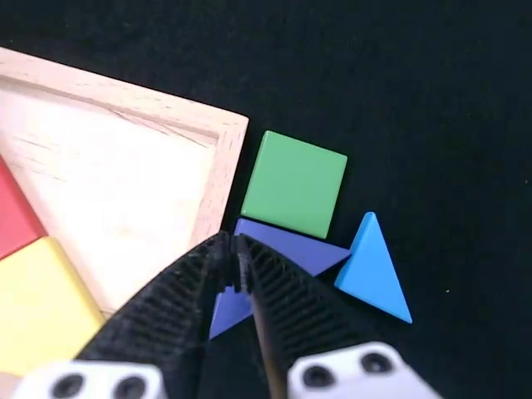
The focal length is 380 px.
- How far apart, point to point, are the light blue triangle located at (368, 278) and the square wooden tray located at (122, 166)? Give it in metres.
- 0.107 metres
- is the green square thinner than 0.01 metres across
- No
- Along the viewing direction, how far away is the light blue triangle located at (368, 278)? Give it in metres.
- 0.152 metres
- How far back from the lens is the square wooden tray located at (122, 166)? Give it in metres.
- 0.148 metres
